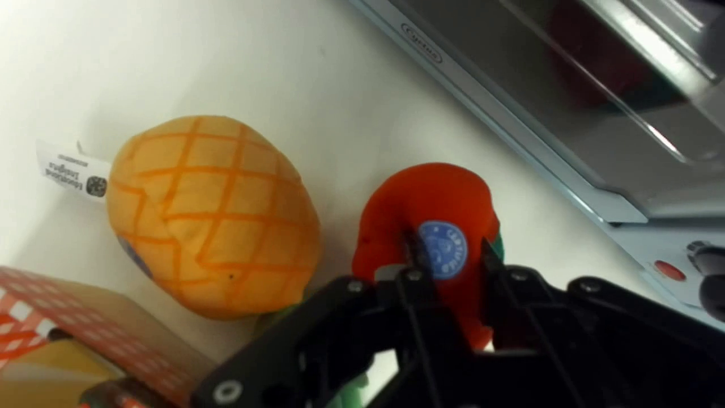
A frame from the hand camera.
Identify whichever of pixel [554, 274] and the plush pineapple at [212, 215] lies farther from the camera.
A. pixel [554, 274] B. the plush pineapple at [212, 215]
=> A
Identify whichever of pixel [37, 331] and pixel [7, 223] lies farther from the camera.
A. pixel [7, 223] B. pixel [37, 331]
=> A
Identify whichever of pixel [212, 199] and pixel [628, 35] lies farther from the camera.
A. pixel [628, 35] B. pixel [212, 199]
=> B
